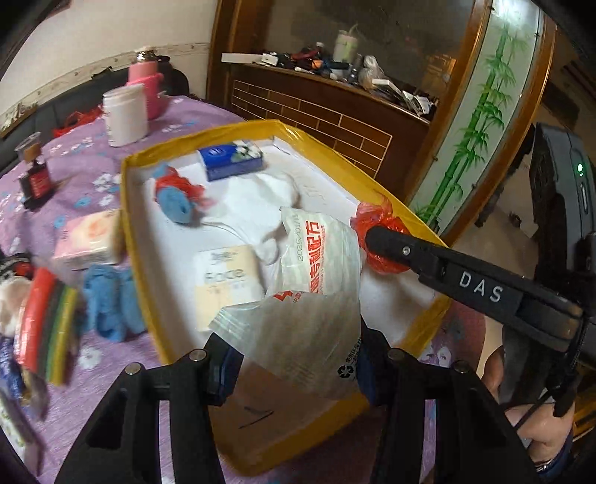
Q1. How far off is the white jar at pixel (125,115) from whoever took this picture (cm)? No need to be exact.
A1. From where the picture was taken, the white jar at pixel (125,115) is about 26 cm away.

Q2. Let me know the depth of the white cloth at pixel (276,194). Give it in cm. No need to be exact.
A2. The depth at the white cloth at pixel (276,194) is 21 cm.

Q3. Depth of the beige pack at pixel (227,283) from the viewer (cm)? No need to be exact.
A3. Relative to the camera, the beige pack at pixel (227,283) sits at a depth of 15 cm.

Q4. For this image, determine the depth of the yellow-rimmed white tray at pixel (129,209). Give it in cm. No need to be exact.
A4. The yellow-rimmed white tray at pixel (129,209) sits 16 cm from the camera.

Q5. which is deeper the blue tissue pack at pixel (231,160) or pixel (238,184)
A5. Between the blue tissue pack at pixel (231,160) and pixel (238,184), the one lying at greater depth is the blue tissue pack at pixel (231,160).

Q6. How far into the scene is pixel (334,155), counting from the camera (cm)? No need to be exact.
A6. The depth at pixel (334,155) is 26 cm.

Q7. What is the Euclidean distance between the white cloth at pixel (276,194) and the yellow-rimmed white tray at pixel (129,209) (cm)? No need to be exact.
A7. The real-world distance between the white cloth at pixel (276,194) and the yellow-rimmed white tray at pixel (129,209) is approximately 14 cm.

